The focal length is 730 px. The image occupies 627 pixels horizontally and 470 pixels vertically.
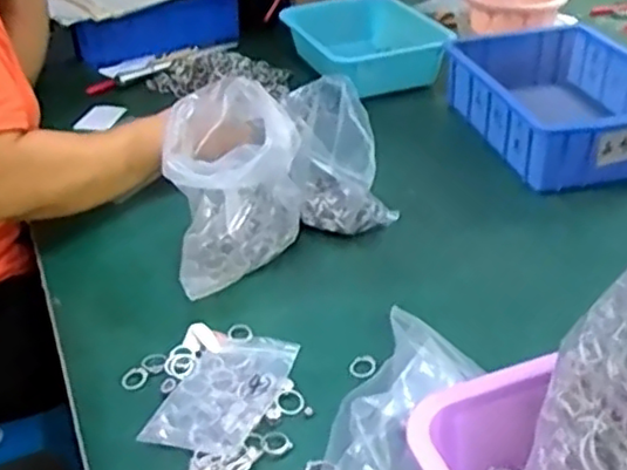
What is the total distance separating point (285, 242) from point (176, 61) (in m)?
0.508

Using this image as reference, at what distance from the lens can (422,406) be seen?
44.0 centimetres

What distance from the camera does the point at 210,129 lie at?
0.714 metres

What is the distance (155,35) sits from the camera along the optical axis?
3.819 feet

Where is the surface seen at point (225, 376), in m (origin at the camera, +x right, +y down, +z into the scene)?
(-0.068, 0.110, 0.564)

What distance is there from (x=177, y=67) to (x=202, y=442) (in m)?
0.715

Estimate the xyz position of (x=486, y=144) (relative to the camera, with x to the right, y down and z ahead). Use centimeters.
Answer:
(21.3, -11.1, 90.8)

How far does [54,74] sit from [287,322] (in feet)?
2.180

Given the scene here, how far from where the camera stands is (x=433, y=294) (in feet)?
2.284

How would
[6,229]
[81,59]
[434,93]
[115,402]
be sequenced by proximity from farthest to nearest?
[81,59] > [434,93] > [6,229] > [115,402]

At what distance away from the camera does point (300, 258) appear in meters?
0.712

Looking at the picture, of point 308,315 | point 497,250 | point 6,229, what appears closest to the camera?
point 308,315

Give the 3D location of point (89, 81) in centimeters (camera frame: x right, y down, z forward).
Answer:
(-34.5, -23.6, 112.1)

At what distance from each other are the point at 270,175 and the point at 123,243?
22.7 cm

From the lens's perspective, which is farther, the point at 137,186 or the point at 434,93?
the point at 434,93

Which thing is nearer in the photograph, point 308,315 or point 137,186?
point 308,315

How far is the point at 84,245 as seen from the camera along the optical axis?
0.760 m

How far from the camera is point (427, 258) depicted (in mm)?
731

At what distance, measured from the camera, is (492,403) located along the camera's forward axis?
45.6cm

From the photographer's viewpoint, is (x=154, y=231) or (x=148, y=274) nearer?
(x=148, y=274)

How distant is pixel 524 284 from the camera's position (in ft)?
2.356

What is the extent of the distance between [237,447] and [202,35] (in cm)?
87.6

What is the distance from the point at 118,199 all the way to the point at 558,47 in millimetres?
629
